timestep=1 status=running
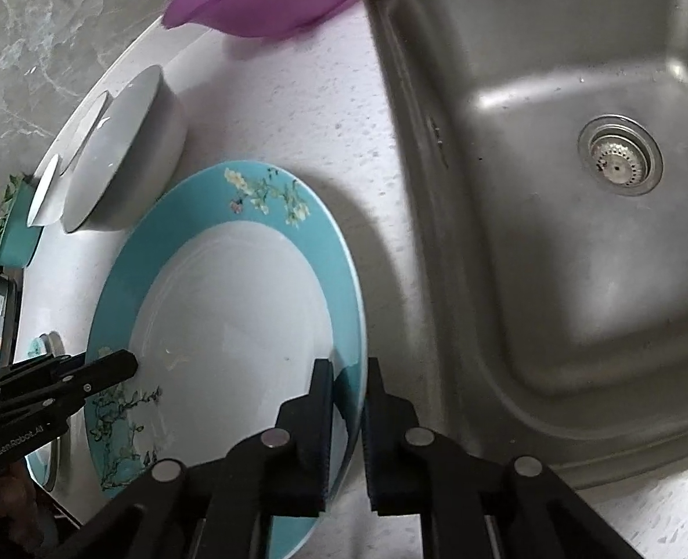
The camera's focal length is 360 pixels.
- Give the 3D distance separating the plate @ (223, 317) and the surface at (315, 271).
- 5.7 centimeters
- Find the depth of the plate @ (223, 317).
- 16.8 centimeters
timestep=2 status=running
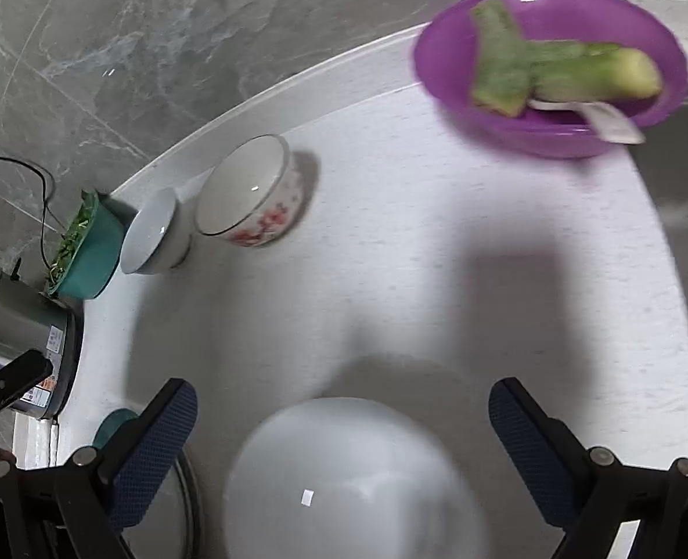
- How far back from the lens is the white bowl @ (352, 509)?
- 19.6 centimeters
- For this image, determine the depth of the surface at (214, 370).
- 30.7 centimeters
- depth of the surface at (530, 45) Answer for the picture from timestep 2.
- 21.2 centimeters
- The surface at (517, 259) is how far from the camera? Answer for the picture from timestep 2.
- 21.6 centimeters
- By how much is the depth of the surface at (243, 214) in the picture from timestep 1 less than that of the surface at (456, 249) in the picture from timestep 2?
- 6.5 centimeters
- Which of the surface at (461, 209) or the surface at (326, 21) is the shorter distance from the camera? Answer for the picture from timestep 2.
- The surface at (461, 209)
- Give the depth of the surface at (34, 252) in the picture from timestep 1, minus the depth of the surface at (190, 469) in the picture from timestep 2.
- 25.5 centimeters
